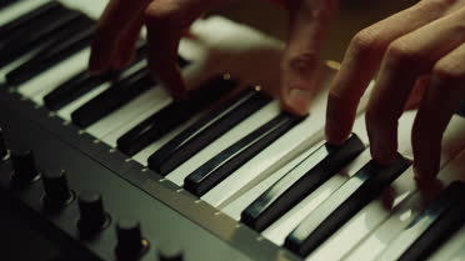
Prompt: What's the range from the camera to the piano key at pixel x=398, y=191? Reply in plain English.
Response: The depth of the piano key at pixel x=398, y=191 is 0.645 m.

Prompt: Depth to the black key at pixel x=344, y=205, please. Reply in plain English.
Response: The camera's distance to the black key at pixel x=344, y=205 comes out to 0.631 m.

Prompt: The surface at x=236, y=201 vs the surface at x=25, y=88: is the first one farther from the camera?
Response: no

Prompt: Distance of the surface at x=404, y=231 from the lens? Reply in plain English.
Response: Measured from the camera, the surface at x=404, y=231 is 0.610 m away.

Prompt: camera to the surface at x=245, y=118 distance pls
Reply in plain English.
Response: The surface at x=245, y=118 is at a depth of 0.720 m.

Prompt: How long would a straight line from the piano key at pixel x=398, y=191 to the black key at pixel x=344, y=205 be? Reply in plain English.
Response: The distance from the piano key at pixel x=398, y=191 to the black key at pixel x=344, y=205 is 0.034 m.

Prompt: Find the real distance, not the image one, between the surface at x=236, y=201 and the surface at x=245, y=118. Reply in plain English.
Response: The 3D distance between the surface at x=236, y=201 and the surface at x=245, y=118 comes to 0.084 m.

